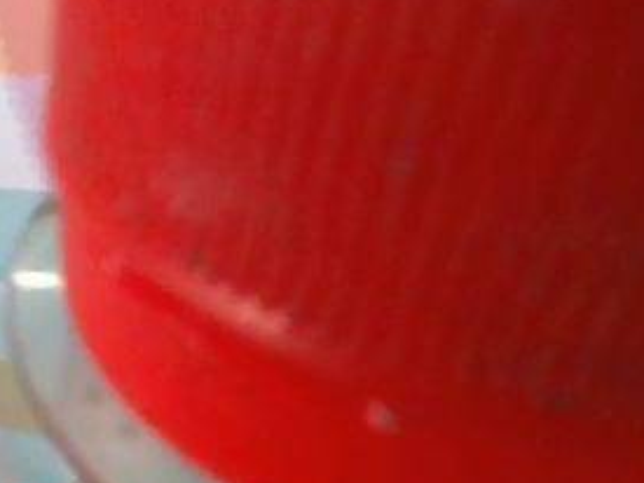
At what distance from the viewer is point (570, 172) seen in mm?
38

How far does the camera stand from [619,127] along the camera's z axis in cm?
3.8

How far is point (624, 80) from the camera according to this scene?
0.038m

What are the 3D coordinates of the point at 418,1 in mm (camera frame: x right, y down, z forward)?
(4, -9, 38)

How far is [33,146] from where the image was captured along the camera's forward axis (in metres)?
0.660

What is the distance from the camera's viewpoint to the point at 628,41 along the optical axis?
37 millimetres

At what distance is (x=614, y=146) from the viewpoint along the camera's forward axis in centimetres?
3.8

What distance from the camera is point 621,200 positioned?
3.8cm

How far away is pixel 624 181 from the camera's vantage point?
3.8 centimetres

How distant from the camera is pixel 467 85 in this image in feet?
0.126
